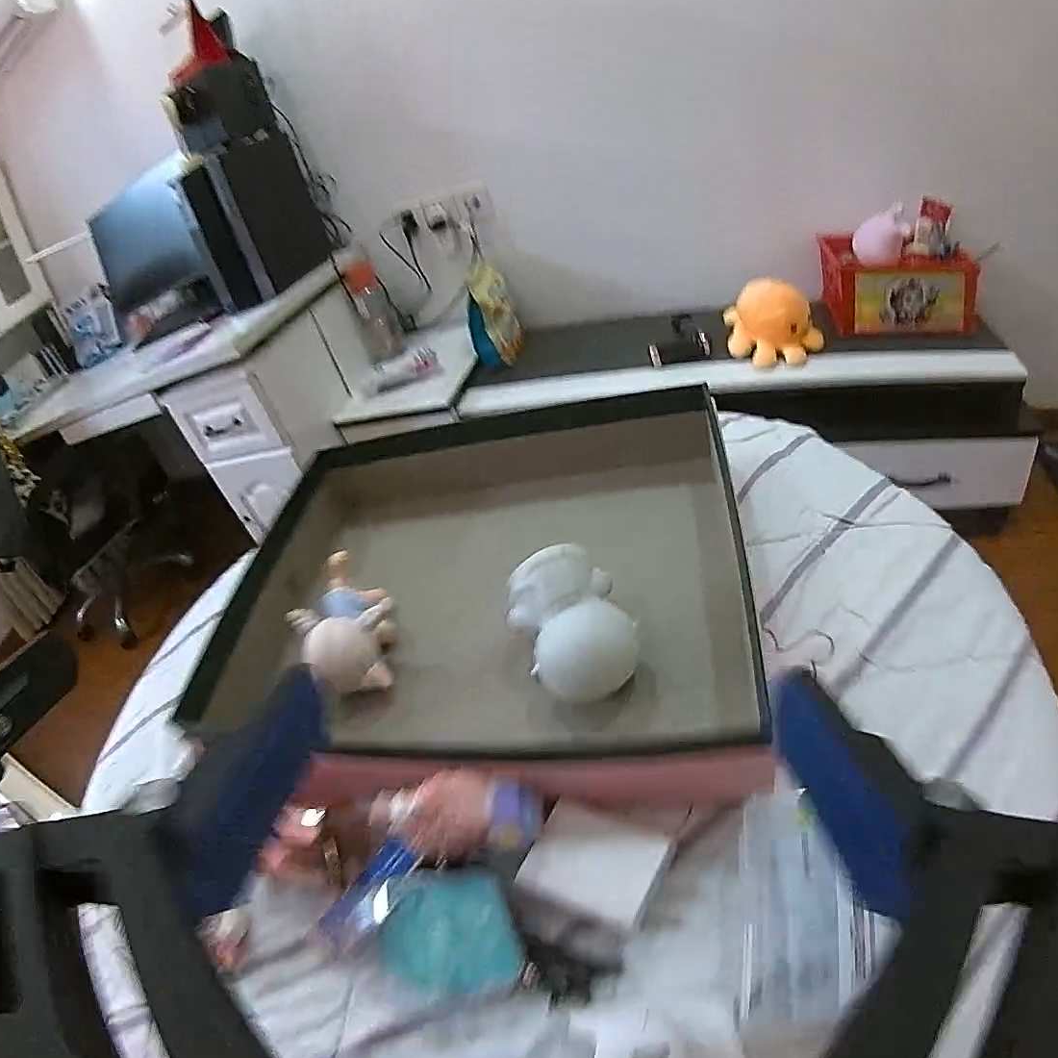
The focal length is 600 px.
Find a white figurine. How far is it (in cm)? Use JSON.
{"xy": [585, 638], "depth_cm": 24.5}
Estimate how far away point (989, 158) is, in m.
0.87
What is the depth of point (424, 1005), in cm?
17.1
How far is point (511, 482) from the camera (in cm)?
40.9
